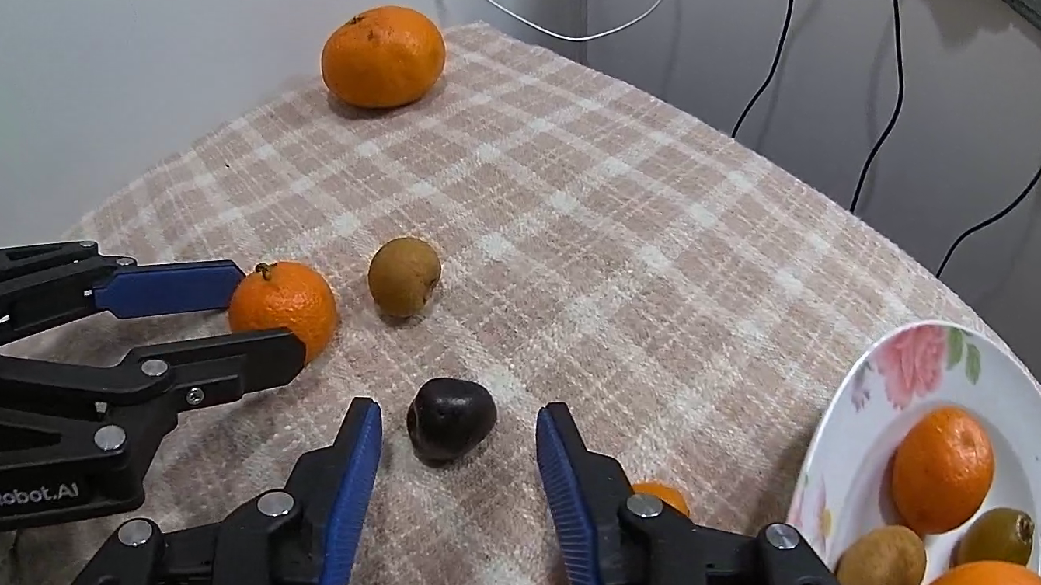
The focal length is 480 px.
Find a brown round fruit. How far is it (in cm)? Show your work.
Location: (405, 276)
Endpoints: (380, 315), (422, 239)
Size in the image = sqrt((422 - 380)**2 + (315 - 239)**2) = 87 px
True size ~ 3.0 cm
Depth = focal length * true size / size in the image = 480 * 3.0 / 87 = 16.6 cm
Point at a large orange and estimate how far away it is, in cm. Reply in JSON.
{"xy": [383, 56], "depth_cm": 23.0}
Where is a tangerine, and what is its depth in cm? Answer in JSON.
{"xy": [288, 307], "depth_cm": 14.3}
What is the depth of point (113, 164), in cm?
24.2
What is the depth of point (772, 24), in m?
0.283
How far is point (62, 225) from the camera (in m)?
0.234
